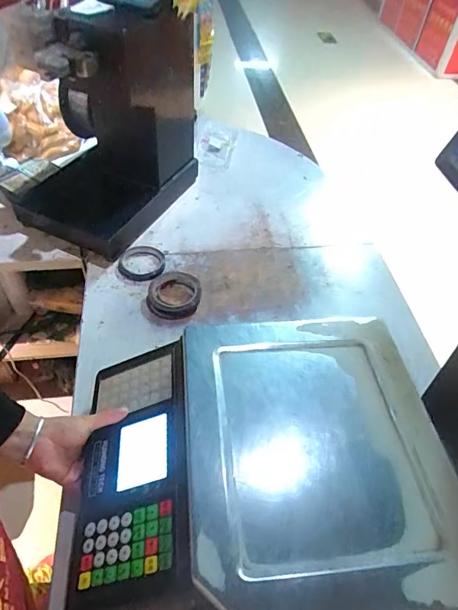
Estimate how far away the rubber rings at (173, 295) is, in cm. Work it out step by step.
Edge pixels: (146, 295), (201, 295)
Actual size ≈ 10.5 cm
Size in pixels = 201 - 146 = 55 px
Focal length ≈ 430 px
Distance from the camera = focal length · actual size / size in pixels = 430 · 10.5 / 55 = 82.1 cm
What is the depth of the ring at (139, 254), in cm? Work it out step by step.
Edge pixels: (117, 264), (165, 264)
Actual size ≈ 9.9 cm
Size in pixels = 165 - 117 = 48 px
Distance from the camera = focal length · actual size / size in pixels = 430 · 9.9 / 48 = 88.7 cm
